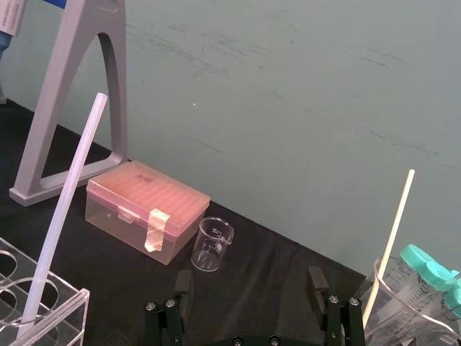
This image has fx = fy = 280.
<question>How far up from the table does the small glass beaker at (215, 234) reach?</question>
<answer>47 millimetres</answer>
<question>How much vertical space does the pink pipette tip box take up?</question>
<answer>55 millimetres</answer>
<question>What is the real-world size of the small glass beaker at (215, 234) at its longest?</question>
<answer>60 millimetres</answer>
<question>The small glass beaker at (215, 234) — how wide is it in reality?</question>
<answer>34 millimetres</answer>
